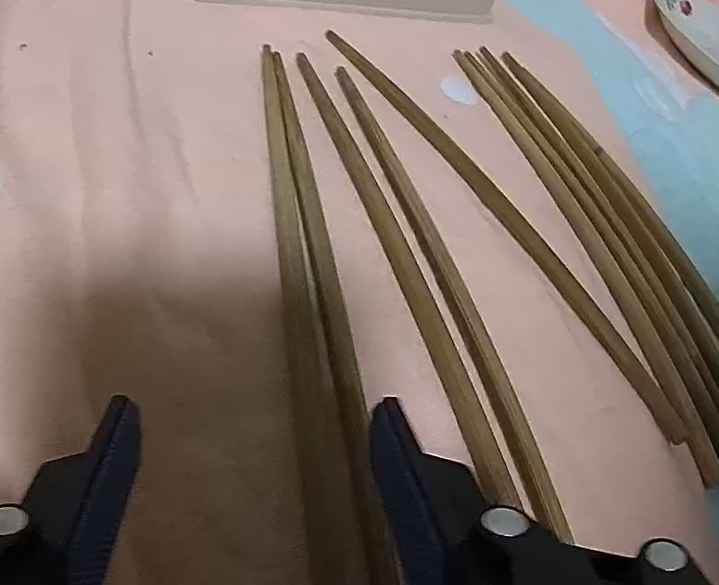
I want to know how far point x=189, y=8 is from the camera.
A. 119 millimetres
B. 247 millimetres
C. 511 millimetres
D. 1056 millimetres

B

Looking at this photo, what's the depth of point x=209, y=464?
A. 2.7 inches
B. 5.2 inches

B

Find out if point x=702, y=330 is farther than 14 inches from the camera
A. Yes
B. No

B

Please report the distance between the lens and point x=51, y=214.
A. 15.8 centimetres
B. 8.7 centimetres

A

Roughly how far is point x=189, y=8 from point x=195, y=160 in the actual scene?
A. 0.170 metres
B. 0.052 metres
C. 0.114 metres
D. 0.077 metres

C

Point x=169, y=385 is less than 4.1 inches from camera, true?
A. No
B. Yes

A

